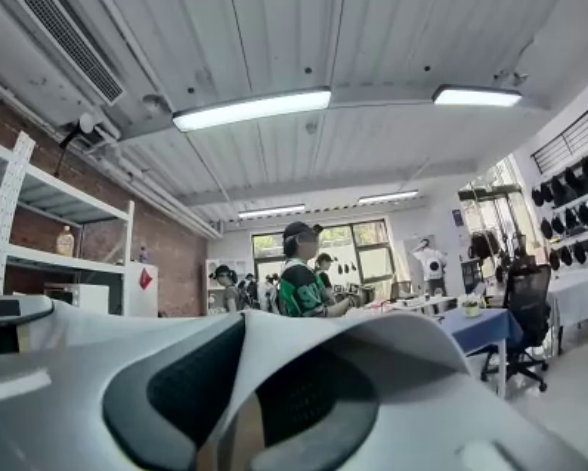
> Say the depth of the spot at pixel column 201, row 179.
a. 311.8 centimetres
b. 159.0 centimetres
a
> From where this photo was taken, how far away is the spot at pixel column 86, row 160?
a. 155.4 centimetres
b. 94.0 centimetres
a
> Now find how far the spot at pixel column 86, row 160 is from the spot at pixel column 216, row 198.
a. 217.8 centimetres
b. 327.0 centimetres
a
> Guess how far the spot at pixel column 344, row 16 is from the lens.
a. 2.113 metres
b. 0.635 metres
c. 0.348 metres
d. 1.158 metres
d
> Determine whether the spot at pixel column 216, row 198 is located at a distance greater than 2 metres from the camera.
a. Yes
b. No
a
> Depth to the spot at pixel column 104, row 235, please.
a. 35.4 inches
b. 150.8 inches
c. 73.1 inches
c
